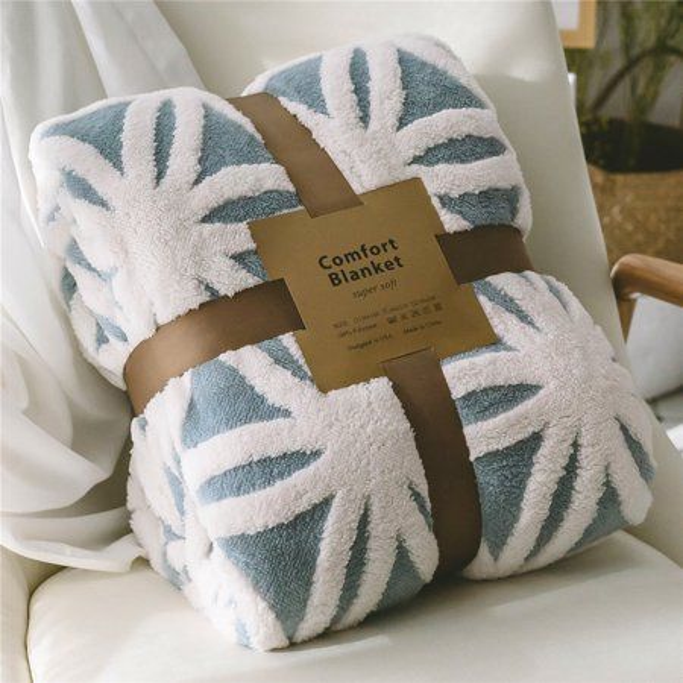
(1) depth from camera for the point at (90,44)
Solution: about 1205 mm
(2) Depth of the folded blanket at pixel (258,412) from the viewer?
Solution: about 976 mm
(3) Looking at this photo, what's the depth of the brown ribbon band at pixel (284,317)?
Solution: about 1016 mm
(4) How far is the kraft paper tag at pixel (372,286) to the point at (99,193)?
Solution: about 188 mm
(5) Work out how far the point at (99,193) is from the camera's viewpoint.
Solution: about 1025 mm
